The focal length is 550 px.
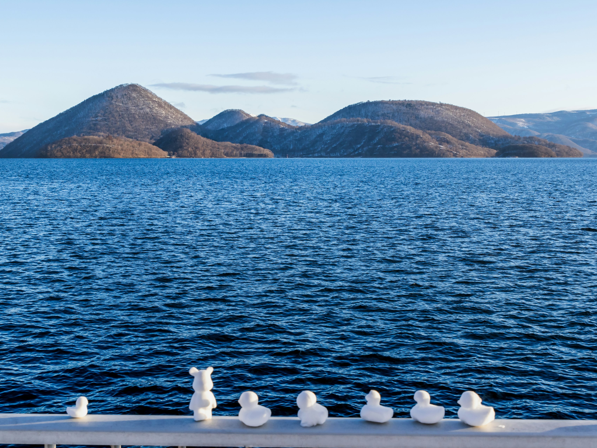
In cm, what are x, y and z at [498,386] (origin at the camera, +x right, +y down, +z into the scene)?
(792, 645, 2181)

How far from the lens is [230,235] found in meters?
58.8

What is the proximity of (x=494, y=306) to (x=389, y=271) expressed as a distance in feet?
34.5

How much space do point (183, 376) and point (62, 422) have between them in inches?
673

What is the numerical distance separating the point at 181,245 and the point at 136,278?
13.5 m

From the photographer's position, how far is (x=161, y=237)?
57838mm

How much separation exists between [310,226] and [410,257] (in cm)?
2090

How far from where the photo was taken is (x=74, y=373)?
74.4 feet

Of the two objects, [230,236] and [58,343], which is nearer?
[58,343]

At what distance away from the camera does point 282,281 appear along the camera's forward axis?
37989 mm

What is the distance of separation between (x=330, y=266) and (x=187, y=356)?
20.2 meters

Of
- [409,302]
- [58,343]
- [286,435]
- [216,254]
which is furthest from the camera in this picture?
[216,254]

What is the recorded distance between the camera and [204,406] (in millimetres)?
6394

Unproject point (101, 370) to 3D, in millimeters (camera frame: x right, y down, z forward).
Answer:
(-8268, 6166, 22876)

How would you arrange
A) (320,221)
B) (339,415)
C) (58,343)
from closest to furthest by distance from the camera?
1. (339,415)
2. (58,343)
3. (320,221)

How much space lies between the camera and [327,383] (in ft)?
72.3

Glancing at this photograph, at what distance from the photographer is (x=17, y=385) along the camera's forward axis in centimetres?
2161

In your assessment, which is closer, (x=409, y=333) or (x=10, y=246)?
(x=409, y=333)

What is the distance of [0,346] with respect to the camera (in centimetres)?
2561

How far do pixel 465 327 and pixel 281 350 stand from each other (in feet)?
32.9

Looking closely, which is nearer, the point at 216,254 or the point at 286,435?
the point at 286,435

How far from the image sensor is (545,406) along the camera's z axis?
20.4 metres

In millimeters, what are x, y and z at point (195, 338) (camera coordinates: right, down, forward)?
(-5029, 5596, 26600)
